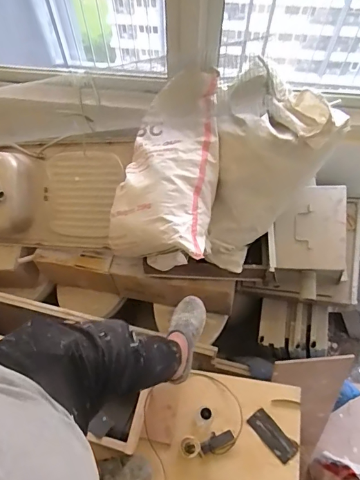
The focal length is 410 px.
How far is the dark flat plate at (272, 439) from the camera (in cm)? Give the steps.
Edges: (251, 415), (293, 457)
Physical span: about 17.3 cm
Span in the image = sqrt((293 - 251)^2 + (457 - 415)^2) = 59 px
Depth = focal length * physical span / span in the image = 410 * 17.3 / 59 = 120.2 cm
